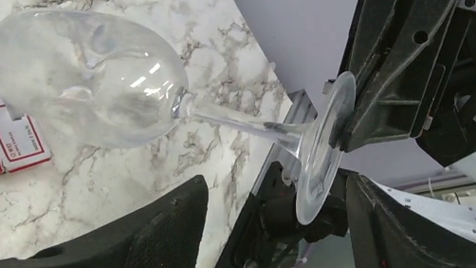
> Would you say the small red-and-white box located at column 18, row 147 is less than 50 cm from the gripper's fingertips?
yes
